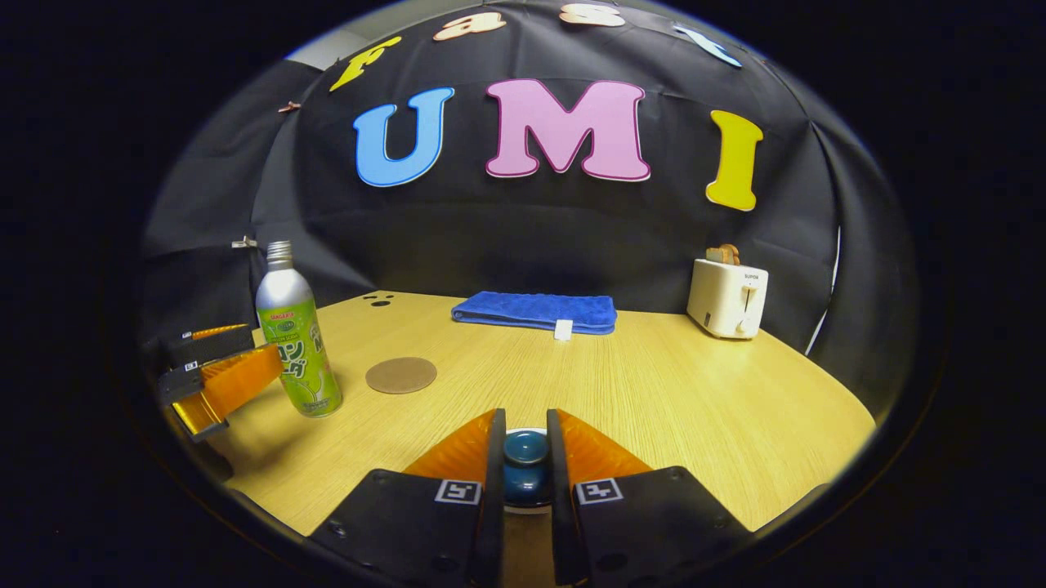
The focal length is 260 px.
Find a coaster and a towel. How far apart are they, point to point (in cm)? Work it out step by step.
Coaster: at (400, 375), depth ~ 32.2 cm
Towel: at (534, 309), depth ~ 62.2 cm
Difference across the image ~ 21.7 cm
Depth difference = 62.2 - 32.2 = 30.0 cm
Straight-line distance = sqrt(difference across the image**2 + depth difference**2) = sqrt(21.7**2 + 30.0**2) = 37.0 cm
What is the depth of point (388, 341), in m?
0.44
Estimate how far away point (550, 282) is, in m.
0.70
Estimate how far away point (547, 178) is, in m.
0.57
